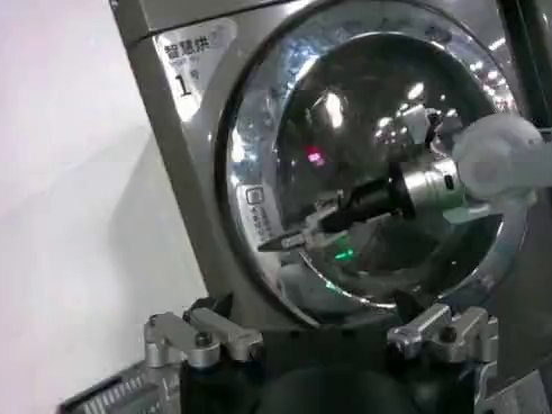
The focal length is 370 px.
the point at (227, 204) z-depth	22.4 inches
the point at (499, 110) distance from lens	23.7 inches
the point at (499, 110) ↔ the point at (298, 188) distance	14.4 inches
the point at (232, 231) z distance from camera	22.6 inches
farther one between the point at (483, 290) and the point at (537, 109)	the point at (537, 109)
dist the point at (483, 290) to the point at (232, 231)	16.9 inches
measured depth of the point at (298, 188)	23.7 inches
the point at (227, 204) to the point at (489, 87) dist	18.7 inches
